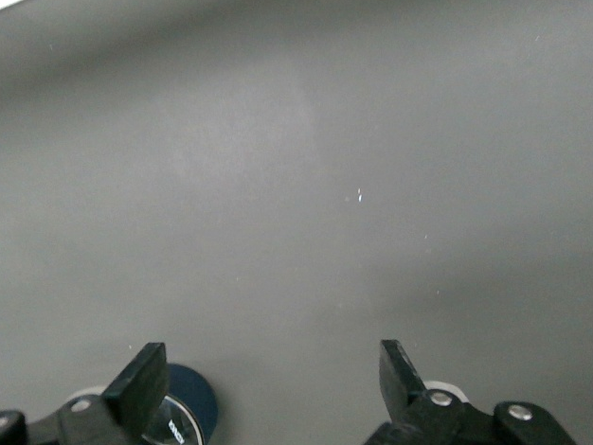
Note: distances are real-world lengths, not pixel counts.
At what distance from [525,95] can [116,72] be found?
591 mm

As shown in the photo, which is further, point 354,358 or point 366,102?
point 354,358

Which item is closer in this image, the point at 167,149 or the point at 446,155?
the point at 446,155

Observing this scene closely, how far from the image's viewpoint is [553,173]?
1.669 ft

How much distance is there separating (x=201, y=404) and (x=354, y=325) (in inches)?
10.42

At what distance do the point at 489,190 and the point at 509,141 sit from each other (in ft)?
0.238

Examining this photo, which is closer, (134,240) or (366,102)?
(366,102)

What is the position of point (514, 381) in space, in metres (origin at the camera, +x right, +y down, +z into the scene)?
(0.329, 0.239, 0.545)

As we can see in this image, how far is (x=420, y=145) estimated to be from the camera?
523 millimetres

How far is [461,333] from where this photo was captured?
1.789 feet

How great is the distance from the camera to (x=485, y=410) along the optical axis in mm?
552

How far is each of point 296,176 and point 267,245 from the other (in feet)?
0.371

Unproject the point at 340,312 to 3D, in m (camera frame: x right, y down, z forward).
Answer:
(0.067, 0.139, 0.560)

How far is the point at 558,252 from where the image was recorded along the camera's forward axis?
519mm

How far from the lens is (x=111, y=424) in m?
0.092

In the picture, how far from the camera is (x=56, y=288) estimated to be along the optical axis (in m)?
0.600

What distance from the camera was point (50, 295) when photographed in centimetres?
60.2

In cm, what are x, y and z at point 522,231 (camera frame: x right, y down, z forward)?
(32.4, 1.3, 52.1)

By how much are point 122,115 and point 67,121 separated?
0.298ft

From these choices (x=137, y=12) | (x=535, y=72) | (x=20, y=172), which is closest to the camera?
(x=535, y=72)

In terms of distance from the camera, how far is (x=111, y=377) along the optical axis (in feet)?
1.996

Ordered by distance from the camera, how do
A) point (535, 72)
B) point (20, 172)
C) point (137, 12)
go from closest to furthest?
point (535, 72)
point (137, 12)
point (20, 172)

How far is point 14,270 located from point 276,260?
438 millimetres
